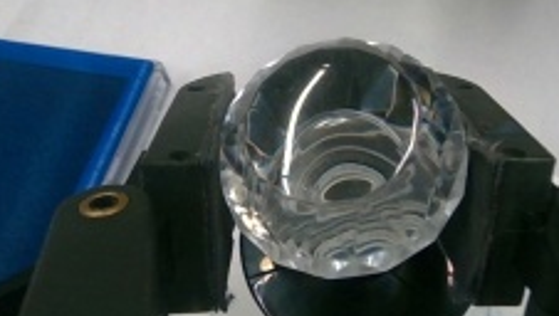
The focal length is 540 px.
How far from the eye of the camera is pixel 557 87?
0.189 m

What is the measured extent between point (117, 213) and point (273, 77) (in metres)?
0.038

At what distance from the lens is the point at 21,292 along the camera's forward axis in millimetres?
75

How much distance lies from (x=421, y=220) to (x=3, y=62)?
190 millimetres

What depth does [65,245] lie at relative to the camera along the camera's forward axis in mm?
69

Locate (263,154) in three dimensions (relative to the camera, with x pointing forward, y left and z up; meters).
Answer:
(0.093, 0.003, 0.001)

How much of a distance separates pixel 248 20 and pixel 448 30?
8.2 cm

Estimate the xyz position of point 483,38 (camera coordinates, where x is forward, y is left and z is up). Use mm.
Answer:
(203, -79, 46)

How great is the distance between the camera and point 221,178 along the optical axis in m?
0.087

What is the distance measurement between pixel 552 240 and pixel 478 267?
1.5 centimetres

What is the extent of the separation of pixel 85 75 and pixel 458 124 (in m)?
0.158

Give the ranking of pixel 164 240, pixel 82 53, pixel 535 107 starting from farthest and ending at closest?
pixel 82 53, pixel 535 107, pixel 164 240

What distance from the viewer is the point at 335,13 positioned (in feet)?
0.720

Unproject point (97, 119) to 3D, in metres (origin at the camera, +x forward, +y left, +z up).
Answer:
(0.195, 0.066, 0.014)

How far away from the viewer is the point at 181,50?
22.3 cm

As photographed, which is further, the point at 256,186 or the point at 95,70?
the point at 95,70

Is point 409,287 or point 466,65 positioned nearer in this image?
point 409,287

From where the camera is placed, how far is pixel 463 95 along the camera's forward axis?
0.102 m

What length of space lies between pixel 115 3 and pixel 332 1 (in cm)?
9.8

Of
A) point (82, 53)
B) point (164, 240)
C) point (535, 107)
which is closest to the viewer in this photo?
point (164, 240)

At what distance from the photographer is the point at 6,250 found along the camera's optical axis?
0.177m

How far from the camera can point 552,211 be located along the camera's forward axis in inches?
3.09

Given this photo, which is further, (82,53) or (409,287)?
(82,53)
